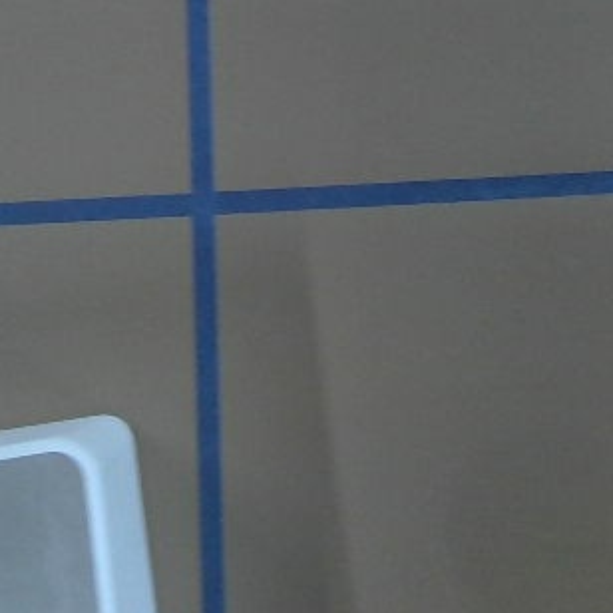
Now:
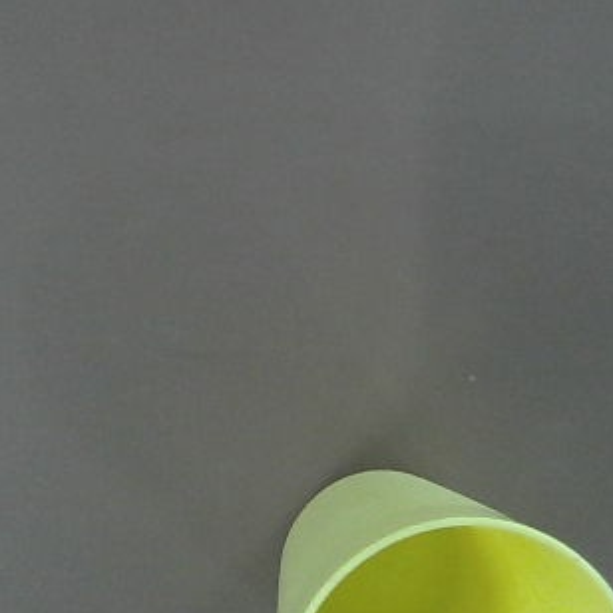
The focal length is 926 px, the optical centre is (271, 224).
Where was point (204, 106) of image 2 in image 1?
[559, 376]
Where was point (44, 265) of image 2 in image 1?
[460, 493]
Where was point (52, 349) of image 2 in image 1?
[469, 549]
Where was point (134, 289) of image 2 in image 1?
[521, 506]
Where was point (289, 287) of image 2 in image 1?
out of view
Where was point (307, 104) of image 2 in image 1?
out of view
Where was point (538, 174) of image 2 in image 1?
out of view
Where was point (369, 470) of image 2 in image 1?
out of view
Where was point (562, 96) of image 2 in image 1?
out of view
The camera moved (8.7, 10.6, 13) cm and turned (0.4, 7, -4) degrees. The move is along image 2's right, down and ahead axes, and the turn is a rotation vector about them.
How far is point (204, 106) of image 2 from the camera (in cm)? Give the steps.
Match in image 1: (559, 376)
Lens distortion: small
Without the rotation = (559, 376) rotated by (-0.4, -7, 4) degrees = (428, 393)
Shift in y = 393 - 106 = 287 px
Pixels from centre = 393 - 224 = 169 px
Depth = (focal length * move down - pixels from centre * move ahead) / shift = (926 * 10.6 - 169 * 13) / 287 = (9815.6 - 2197) / 287 = 7618.6 / 287 = 26.5 cm
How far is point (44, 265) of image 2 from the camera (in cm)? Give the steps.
Match in image 1: (460, 493)
Lens distortion: small
Without the rotation = (460, 493) rotated by (-0.4, -7, 4) degrees = (326, 504)
Shift in x = 326 - 44 = 282 px
Pixels from centre = 326 - 271 = 55 px
Depth = (focal length * move right - pixels from centre * move ahead) / shift = (926 * 8.7 - 55 * 13) / 282 = (8056.2 - 715) / 282 = 7341.2 / 282 = 26.0 cm
